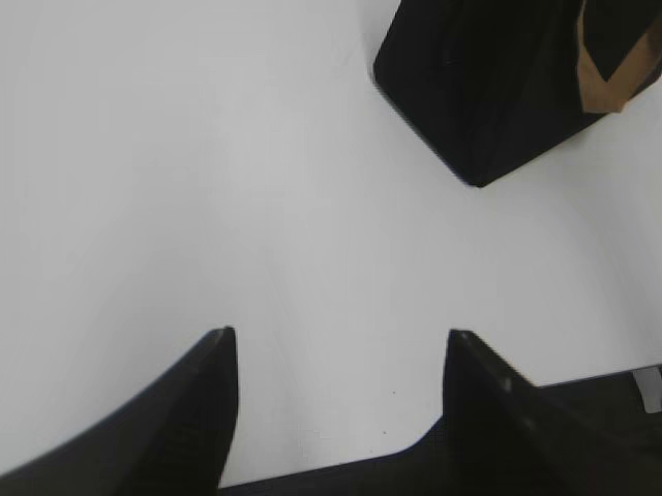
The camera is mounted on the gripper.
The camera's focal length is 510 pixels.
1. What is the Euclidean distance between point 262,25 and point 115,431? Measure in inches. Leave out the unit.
18.9
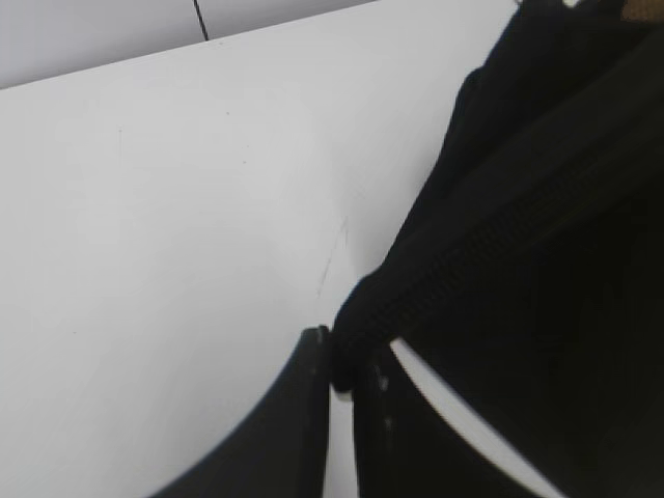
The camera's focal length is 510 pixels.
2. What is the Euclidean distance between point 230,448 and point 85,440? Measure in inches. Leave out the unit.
8.6
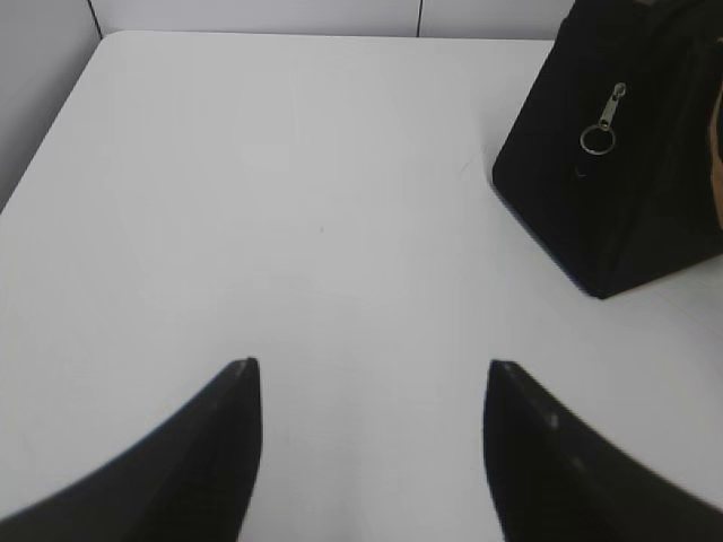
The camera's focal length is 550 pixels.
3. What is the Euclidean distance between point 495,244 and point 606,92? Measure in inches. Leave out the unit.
5.6
